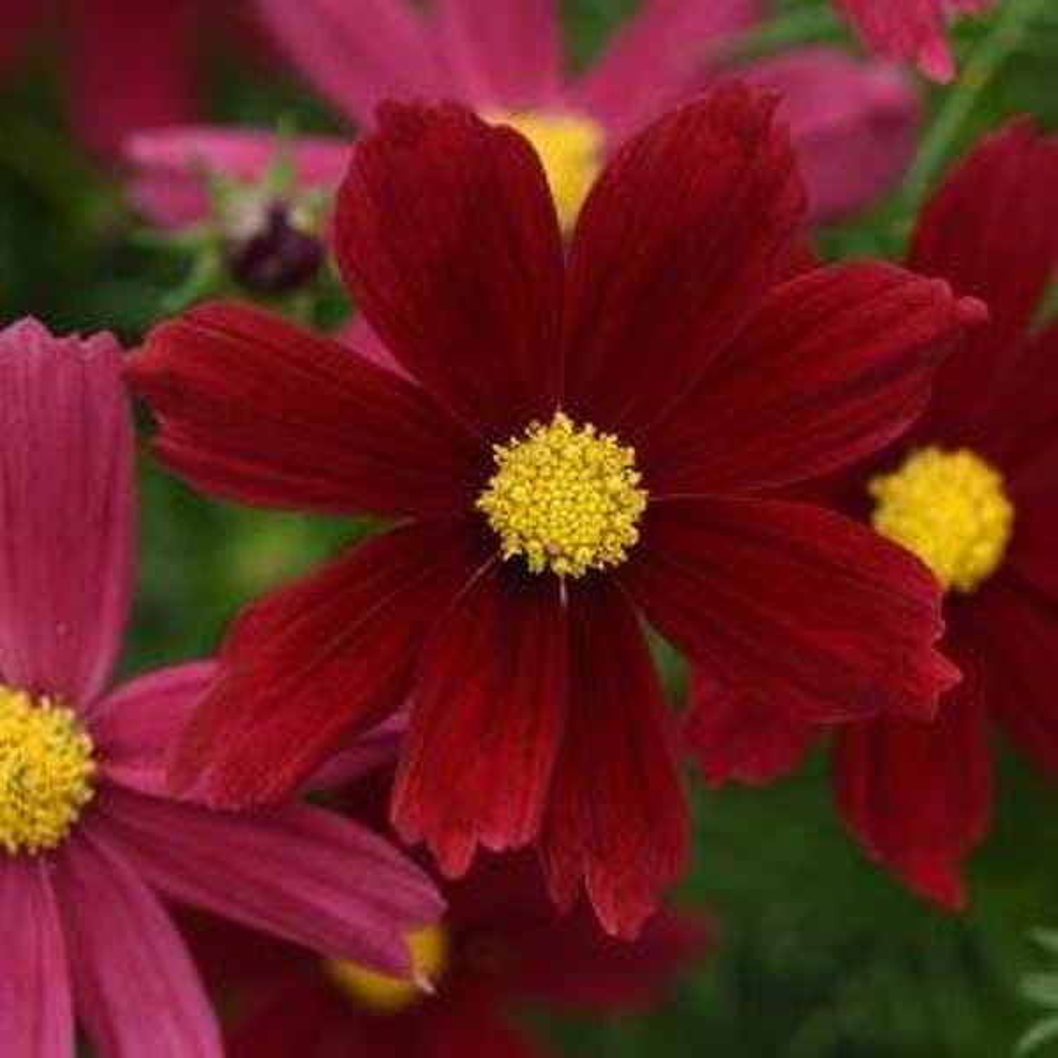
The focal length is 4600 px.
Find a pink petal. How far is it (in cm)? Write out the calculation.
Pixel: (279, 873)
Edge pixels: (99, 810), (431, 919)
Apparent span = sqrt((431 - 99)**2 + (919 - 810)**2) = 349 px
Actual span ~ 2.9 cm
Depth = focal length * actual span / apparent span = 4600 * 2.9 / 349 = 38.2 cm
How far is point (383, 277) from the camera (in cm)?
37.0
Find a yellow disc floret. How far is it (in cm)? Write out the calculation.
Pixel: (565, 498)
Edge pixels: (496, 469), (637, 528)
Apparent span = sqrt((637 - 496)**2 + (528 - 469)**2) = 153 px
Actual span ~ 1.3 cm
Depth = focal length * actual span / apparent span = 4600 * 1.3 / 153 = 39.1 cm
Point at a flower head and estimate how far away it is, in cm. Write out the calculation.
Pixel: (531, 388)
Edge pixels: (270, 797), (799, 184)
Apparent span = sqrt((799 - 270)**2 + (797 - 184)**2) = 810 px
Actual span ~ 6.6 cm
Depth = focal length * actual span / apparent span = 4600 * 6.6 / 810 = 37.5 cm
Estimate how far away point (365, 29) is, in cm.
48.8
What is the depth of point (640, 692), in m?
0.381
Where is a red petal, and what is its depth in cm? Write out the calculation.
Pixel: (614, 771)
Edge pixels: (607, 581), (618, 933)
Apparent span = sqrt((618 - 607)**2 + (933 - 581)**2) = 352 px
Actual span ~ 2.9 cm
Depth = focal length * actual span / apparent span = 4600 * 2.9 / 352 = 37.9 cm
